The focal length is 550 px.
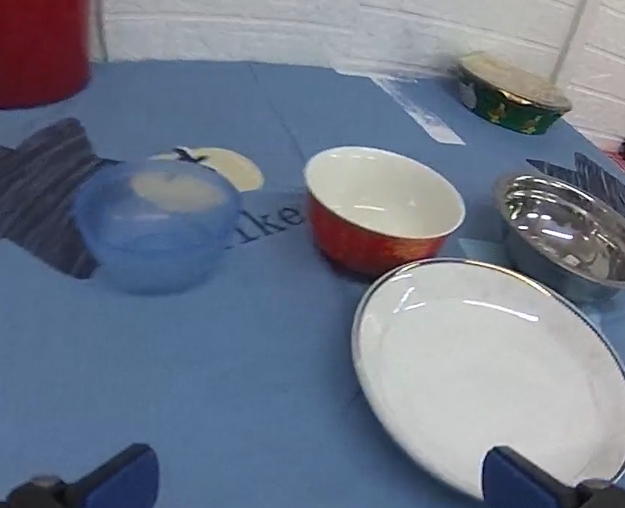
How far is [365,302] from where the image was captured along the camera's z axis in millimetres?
308

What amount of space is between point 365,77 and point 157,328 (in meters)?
0.51

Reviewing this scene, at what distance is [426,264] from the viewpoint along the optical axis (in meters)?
0.35

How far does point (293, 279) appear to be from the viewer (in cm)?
36.1

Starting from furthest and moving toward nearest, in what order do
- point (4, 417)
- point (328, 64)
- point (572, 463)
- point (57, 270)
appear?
point (328, 64) > point (57, 270) > point (572, 463) > point (4, 417)

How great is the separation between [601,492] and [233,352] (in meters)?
0.24

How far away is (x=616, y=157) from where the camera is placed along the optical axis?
0.93 metres

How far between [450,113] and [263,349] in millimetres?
470

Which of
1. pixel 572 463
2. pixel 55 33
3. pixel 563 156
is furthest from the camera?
pixel 563 156

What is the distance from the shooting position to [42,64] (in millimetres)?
492

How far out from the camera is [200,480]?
238 millimetres

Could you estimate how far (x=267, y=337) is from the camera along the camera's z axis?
12.50 inches

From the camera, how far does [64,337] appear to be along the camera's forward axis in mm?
287

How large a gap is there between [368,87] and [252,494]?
1.798 feet

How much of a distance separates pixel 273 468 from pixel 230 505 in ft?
0.10

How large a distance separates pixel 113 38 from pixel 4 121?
19.8 cm

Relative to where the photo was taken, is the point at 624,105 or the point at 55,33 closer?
the point at 55,33

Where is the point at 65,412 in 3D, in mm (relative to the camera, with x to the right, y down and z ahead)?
(-125, 76, 250)

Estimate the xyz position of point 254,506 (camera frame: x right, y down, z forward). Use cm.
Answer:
(-2.7, 11.3, 23.2)

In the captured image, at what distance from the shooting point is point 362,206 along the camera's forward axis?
0.41 m

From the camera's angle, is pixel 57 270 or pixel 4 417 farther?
pixel 57 270

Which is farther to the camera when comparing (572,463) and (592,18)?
(592,18)

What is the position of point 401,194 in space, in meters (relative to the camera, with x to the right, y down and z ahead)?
(0.065, -0.045, 0.407)
